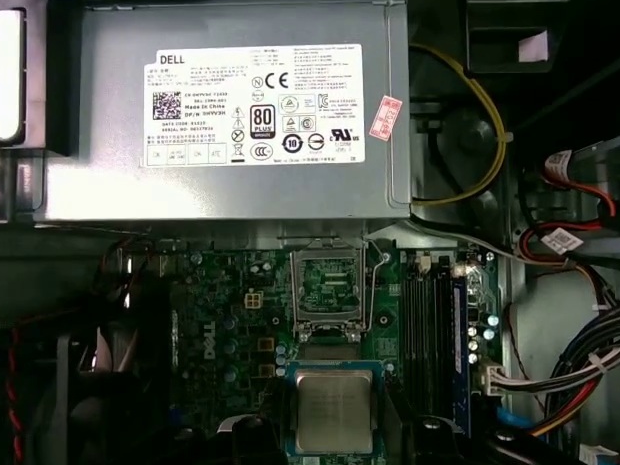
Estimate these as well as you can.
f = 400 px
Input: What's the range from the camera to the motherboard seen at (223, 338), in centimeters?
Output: 27.4 centimeters
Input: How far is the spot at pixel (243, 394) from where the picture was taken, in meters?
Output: 0.272 meters
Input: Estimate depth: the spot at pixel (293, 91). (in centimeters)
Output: 13.9 centimeters
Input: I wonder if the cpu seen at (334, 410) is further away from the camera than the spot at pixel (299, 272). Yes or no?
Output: no
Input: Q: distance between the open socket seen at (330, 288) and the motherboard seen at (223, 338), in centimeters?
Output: 8.2 centimeters
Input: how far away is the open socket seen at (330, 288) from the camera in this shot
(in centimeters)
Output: 27.4 centimeters
